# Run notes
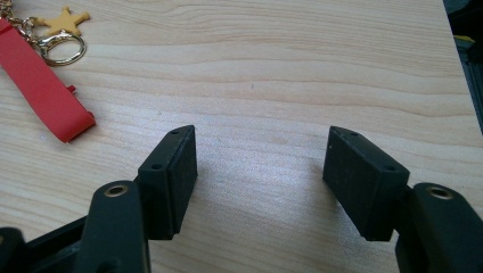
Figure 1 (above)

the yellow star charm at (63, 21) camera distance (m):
0.155
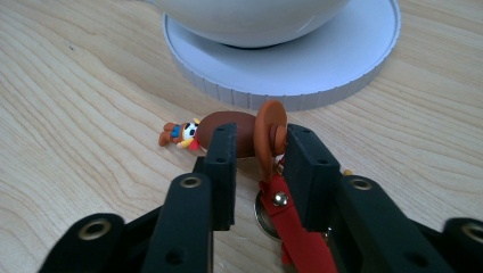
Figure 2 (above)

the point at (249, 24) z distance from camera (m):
0.117
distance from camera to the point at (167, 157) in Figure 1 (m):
0.071
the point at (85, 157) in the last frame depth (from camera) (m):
0.145
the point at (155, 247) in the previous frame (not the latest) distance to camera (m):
0.094
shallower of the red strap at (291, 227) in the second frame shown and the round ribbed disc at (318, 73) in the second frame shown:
red strap
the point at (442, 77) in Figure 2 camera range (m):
0.158
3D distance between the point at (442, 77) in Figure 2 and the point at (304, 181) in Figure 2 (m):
0.146
